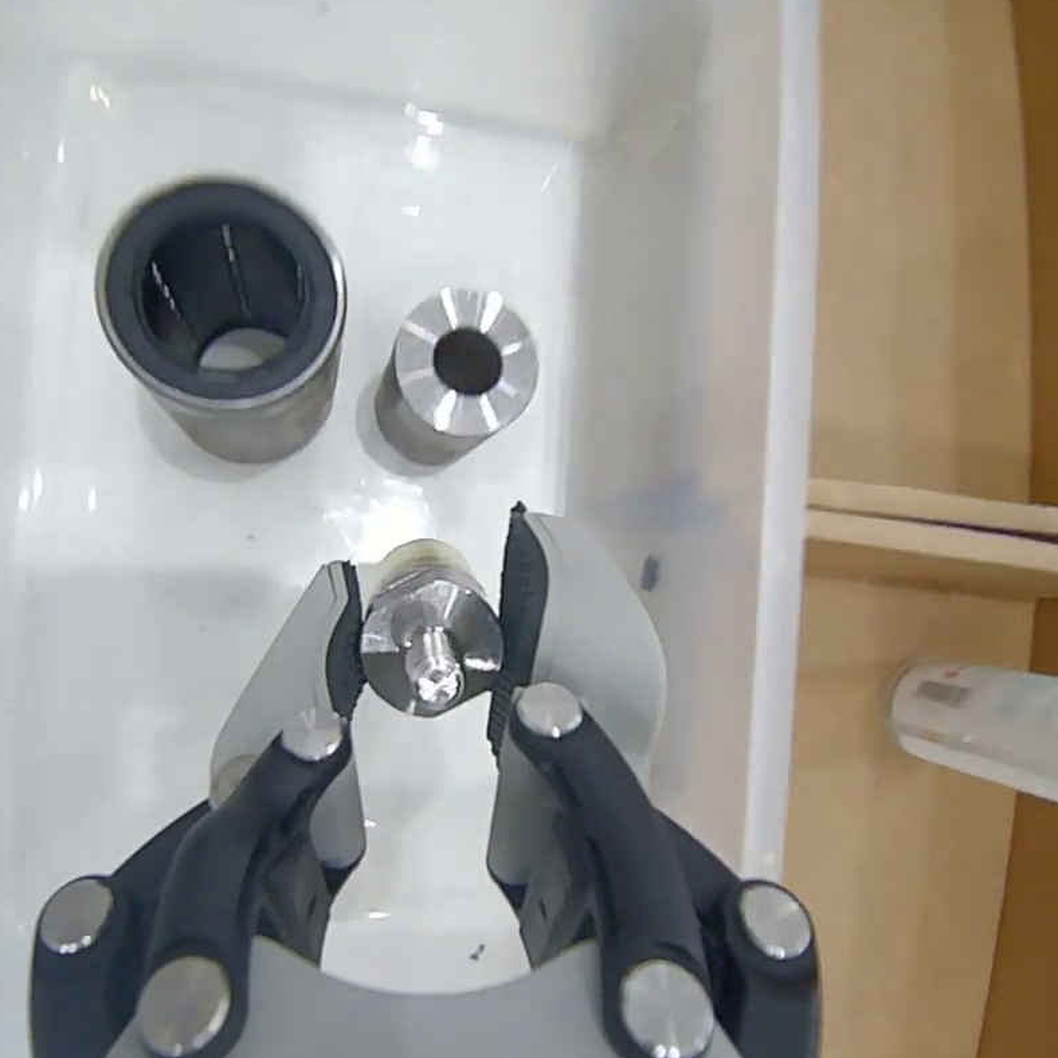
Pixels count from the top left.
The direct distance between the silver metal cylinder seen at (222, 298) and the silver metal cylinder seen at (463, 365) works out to 6.9 centimetres.
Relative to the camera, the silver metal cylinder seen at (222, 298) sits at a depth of 17.4 centimetres.
